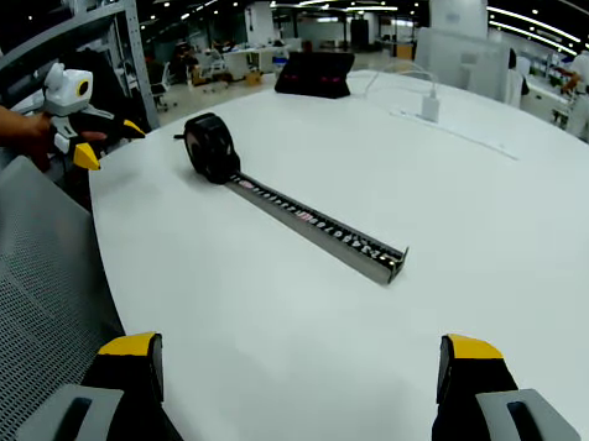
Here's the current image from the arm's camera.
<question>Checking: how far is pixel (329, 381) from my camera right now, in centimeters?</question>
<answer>14.1</answer>
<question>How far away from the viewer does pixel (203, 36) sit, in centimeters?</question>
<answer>462.0</answer>
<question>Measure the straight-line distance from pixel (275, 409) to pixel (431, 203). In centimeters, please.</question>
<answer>24.3</answer>
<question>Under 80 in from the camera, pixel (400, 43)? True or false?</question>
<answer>False</answer>
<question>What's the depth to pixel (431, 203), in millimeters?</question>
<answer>255</answer>
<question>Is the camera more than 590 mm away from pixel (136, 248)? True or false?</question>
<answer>False</answer>
